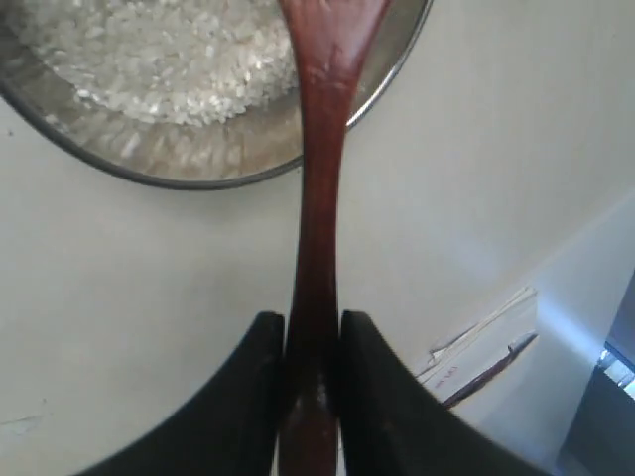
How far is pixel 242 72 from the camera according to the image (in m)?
0.169

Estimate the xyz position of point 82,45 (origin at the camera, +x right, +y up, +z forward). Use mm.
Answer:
(-65, 48, 139)

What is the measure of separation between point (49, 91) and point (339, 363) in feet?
0.357

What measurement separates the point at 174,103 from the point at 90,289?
0.121 m

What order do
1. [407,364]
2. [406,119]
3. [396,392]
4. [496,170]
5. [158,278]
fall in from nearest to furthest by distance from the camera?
[396,392]
[158,278]
[406,119]
[496,170]
[407,364]

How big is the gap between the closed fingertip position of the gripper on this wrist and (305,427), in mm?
23

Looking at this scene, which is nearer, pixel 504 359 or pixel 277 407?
pixel 277 407

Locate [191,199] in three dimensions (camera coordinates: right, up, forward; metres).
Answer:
(-0.061, 0.009, 0.240)

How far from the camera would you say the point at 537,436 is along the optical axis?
4.059ft

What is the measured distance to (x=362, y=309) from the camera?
1.301 feet

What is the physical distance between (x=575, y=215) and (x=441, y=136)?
0.291 metres

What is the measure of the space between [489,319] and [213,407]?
53.4 cm

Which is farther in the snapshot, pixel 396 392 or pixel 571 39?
pixel 571 39

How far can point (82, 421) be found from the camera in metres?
0.290

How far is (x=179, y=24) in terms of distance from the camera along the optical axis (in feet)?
0.496

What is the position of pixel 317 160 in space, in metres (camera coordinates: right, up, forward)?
(0.000, 0.012, 0.097)

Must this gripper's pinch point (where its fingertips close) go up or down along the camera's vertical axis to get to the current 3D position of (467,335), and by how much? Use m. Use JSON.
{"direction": "down", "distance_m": 0.100}

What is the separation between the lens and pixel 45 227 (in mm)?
207

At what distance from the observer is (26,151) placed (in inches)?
7.30

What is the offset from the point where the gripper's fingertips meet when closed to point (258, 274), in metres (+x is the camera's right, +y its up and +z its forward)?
(-0.035, -0.003, 0.180)

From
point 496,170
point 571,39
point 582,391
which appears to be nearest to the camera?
point 571,39

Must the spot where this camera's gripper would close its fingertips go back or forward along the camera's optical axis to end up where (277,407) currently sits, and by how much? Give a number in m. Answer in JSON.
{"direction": "back", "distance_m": 0.023}

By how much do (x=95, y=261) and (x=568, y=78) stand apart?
1.121 feet

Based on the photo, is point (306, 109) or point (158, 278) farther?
point (158, 278)

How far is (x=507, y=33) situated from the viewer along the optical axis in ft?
0.977

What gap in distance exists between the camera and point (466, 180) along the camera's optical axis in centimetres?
37.0

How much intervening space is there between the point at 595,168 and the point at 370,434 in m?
0.501
